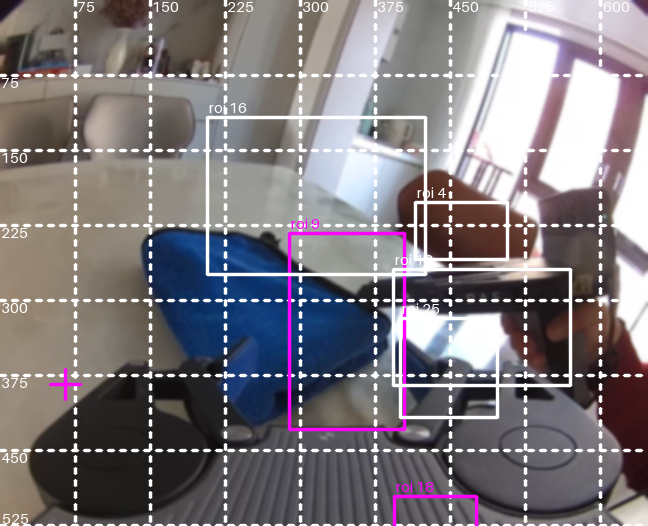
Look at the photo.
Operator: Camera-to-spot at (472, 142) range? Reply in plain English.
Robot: Maybe 192.6 cm.
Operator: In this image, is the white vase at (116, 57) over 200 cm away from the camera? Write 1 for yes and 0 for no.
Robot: 0
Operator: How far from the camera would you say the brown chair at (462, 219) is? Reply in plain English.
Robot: 83.5 cm, roughly.
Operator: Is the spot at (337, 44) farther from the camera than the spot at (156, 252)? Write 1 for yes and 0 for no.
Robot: 1
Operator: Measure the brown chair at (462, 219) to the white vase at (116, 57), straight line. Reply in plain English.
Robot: It's about 156.6 cm.
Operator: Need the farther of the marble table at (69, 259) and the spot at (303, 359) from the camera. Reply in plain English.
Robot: The marble table at (69, 259) is further.
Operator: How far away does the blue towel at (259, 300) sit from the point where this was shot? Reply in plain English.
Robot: That's 22.7 cm.
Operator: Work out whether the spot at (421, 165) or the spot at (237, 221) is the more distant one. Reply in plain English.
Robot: The spot at (421, 165) is the more distant one.
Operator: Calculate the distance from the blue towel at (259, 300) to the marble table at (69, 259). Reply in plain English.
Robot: Straight line: 20.3 cm.
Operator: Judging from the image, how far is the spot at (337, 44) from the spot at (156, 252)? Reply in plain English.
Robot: I'd say 135.0 cm.
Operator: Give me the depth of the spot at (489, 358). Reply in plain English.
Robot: The depth is 29.0 cm.
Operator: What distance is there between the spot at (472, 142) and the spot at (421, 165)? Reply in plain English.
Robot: Just about 45.2 cm.
